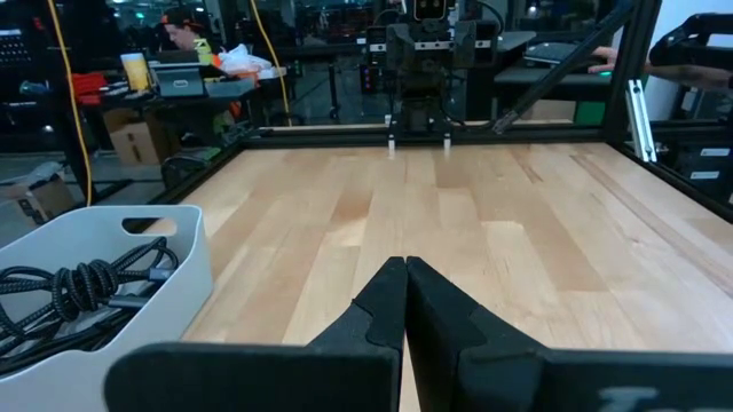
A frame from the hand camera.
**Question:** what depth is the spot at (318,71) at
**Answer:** 385.2 centimetres

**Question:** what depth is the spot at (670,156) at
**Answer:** 72.2 centimetres

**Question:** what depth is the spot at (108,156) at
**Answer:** 415.0 centimetres

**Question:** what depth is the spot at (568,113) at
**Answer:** 99.9 centimetres

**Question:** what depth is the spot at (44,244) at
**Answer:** 34.2 centimetres

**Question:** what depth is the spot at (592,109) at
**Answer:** 98.0 centimetres

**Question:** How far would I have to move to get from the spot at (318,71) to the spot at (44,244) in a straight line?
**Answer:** 381.5 centimetres

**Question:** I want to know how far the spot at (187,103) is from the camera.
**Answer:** 254.2 centimetres

